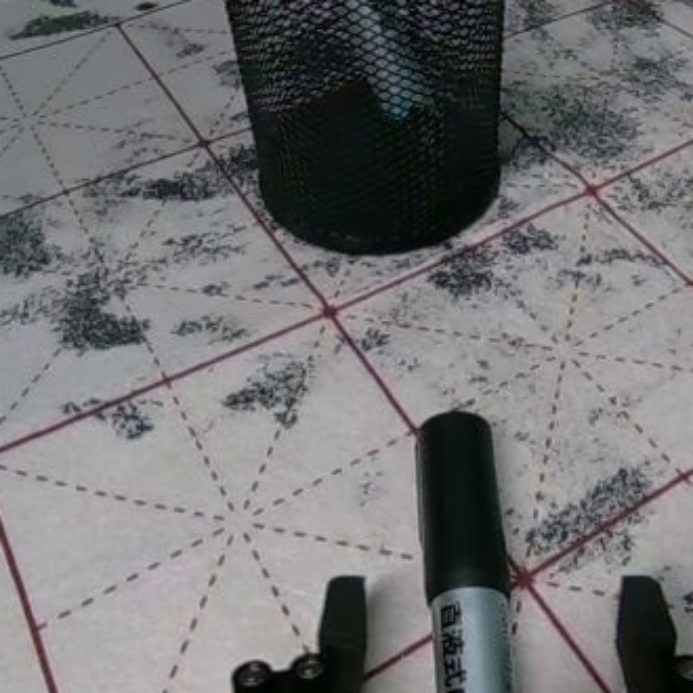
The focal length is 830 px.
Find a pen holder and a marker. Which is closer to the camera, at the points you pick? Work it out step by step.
Pen holder: at (368, 47), depth ~ 21.0 cm
Marker: at (467, 576), depth ~ 17.5 cm
Depths: 17.5 < 21.0
Answer: marker
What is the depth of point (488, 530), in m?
0.184
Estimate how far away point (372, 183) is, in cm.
24.3
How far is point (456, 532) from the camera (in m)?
0.182
